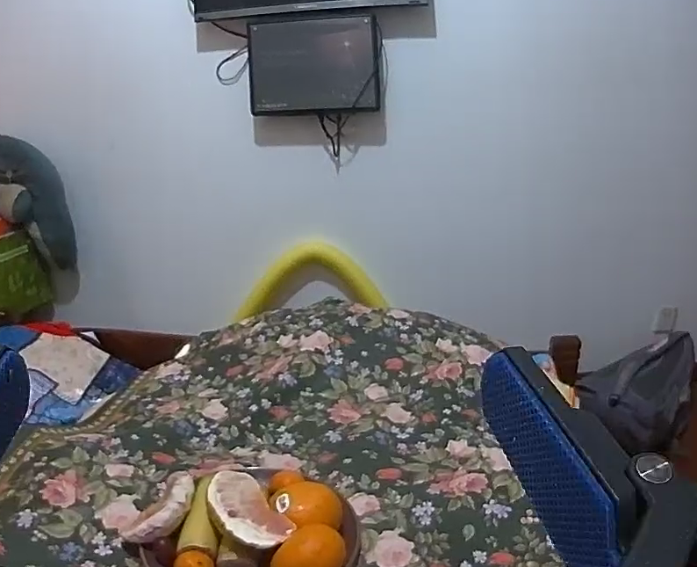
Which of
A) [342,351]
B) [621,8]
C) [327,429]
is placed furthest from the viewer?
[621,8]

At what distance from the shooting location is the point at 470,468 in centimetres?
57.7

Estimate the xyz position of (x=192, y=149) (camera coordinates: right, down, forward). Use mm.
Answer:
(-505, -435, 1681)

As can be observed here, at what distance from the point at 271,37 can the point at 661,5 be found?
1292mm

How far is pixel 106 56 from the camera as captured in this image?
1.61 m

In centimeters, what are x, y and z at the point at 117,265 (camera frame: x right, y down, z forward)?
(-82.5, -5.3, 182.7)

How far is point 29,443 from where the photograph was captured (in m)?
0.57

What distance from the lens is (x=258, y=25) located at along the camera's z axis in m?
1.47

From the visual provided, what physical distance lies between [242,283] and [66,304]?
741 millimetres

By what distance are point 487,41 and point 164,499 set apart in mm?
1512

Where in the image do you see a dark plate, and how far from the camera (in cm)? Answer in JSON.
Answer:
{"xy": [347, 563], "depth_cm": 41.7}

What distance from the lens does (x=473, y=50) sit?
59.47 inches

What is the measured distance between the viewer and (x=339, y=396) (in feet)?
2.52

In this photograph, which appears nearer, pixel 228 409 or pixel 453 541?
pixel 453 541

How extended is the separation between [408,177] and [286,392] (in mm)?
1047

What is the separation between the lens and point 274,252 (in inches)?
69.24

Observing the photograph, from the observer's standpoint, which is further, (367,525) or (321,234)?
(321,234)

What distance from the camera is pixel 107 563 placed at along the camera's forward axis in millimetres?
407

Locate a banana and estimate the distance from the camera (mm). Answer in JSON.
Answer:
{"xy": [197, 527], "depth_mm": 432}
